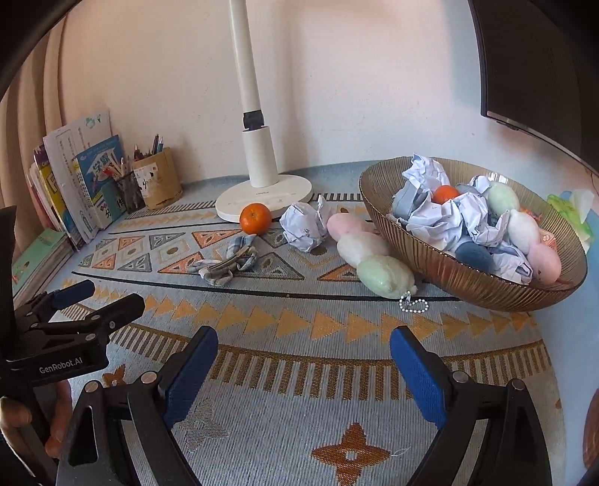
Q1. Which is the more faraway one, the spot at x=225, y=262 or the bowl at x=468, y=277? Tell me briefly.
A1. That would be the spot at x=225, y=262.

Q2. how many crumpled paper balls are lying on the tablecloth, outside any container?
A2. just one

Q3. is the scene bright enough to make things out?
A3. yes, it's well lit and the things on the table are easy to see.

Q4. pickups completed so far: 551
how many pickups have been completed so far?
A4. 551 pickups have been completed so far.

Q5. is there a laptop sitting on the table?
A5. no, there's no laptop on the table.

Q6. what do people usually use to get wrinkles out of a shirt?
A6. an iron

